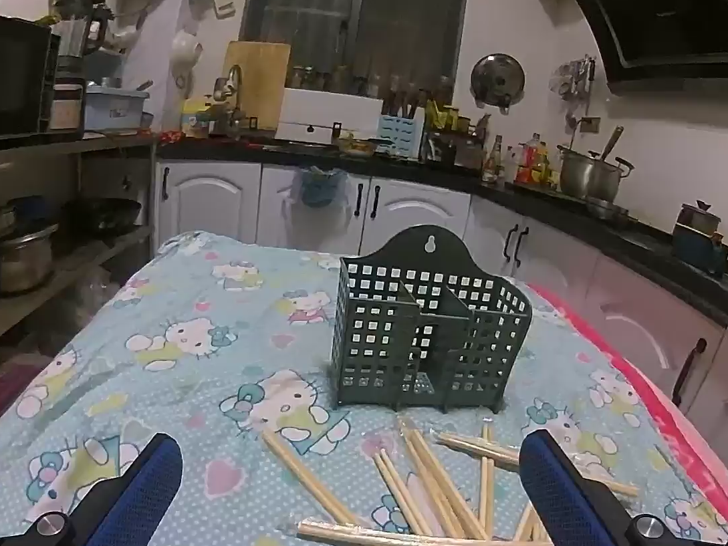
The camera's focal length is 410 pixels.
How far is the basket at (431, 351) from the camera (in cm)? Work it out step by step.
Physical size ≈ 17.4 cm
Opposite edges: (426, 405), (440, 227)
Apparent size = √((440 - 426)² + (405 - 227)²) = 179 px
Distance = focal length × physical size / apparent size = 410 × 17.4 / 179 = 39.9 cm
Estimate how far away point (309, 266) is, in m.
0.737
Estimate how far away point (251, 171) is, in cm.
143.7
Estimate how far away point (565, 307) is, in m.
0.750
